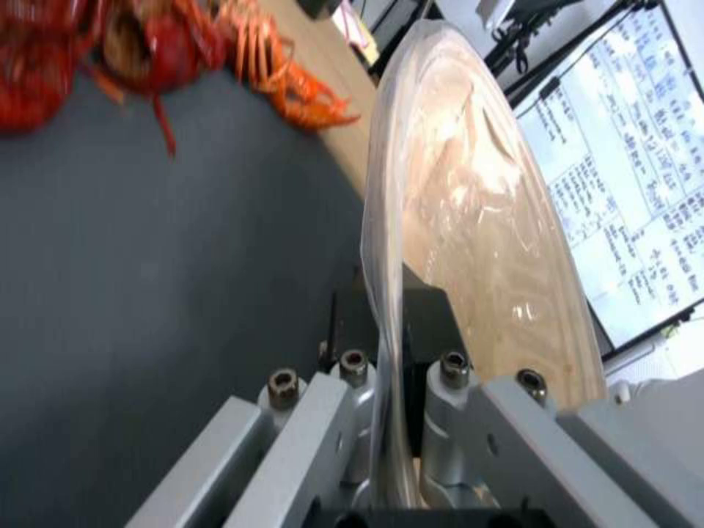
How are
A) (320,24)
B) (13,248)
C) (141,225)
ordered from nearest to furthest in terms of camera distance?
(13,248) → (141,225) → (320,24)

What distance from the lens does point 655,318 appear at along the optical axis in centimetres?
230.7

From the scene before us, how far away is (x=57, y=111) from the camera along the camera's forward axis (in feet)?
0.38

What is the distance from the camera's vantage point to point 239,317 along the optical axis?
0.14 metres

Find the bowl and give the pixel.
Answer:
(484, 219)

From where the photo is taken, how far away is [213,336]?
12.8cm

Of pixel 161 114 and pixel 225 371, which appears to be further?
pixel 161 114

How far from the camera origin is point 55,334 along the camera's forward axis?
0.294ft

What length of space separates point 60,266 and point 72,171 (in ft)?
0.09

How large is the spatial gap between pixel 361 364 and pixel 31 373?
80 millimetres

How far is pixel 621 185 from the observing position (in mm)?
2056

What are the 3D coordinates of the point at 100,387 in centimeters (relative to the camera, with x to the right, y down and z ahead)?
(-6.8, 2.5, 9.4)

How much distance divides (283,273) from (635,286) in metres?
2.80

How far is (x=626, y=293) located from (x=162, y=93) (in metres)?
2.85

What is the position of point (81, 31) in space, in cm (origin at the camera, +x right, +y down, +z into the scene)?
(-8.7, -5.5, 11.2)

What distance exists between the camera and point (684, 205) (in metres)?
2.02

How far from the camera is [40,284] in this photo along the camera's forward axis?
3.58 inches

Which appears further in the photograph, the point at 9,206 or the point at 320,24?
the point at 320,24
